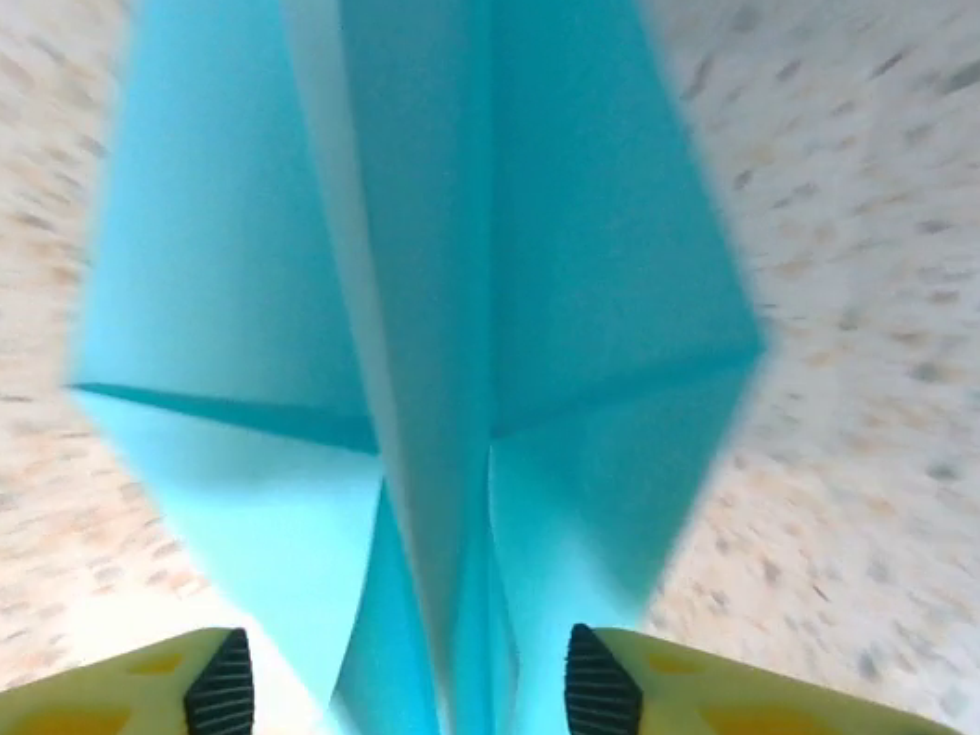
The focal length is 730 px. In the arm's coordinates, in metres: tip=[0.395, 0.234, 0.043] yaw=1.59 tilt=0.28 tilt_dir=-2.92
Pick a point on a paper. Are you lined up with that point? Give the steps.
Paper: pixel (420, 340)
Where the gripper would land: (420, 562)
Offset right in the picture ≈ 0.000 m
Offset up in the picture ≈ 0.038 m
Picture right, in the arm's axes = (cos(yaw), sin(yaw)) = (cos(1.59), sin(1.59)) = (-0.019, 1.000)
Picture up, in the arm's axes = (-sin(yaw), cos(yaw)) = (-1.000, -0.019)
Move = offset right * picture right + offset up * picture up = 0.000 * (-0.019, 1.000) + 0.038 * (-1.000, -0.019) = (-0.038, -0.001) m
New position = tip + move = (0.395, 0.234) + (-0.038, -0.001) = (0.357, 0.233) m
Distance to move = sqrt((-0.038)^2 + (-0.001)^2) = 0.038 m
Lined up (within 0.02 m)? 0.038 >= 0.02, so no
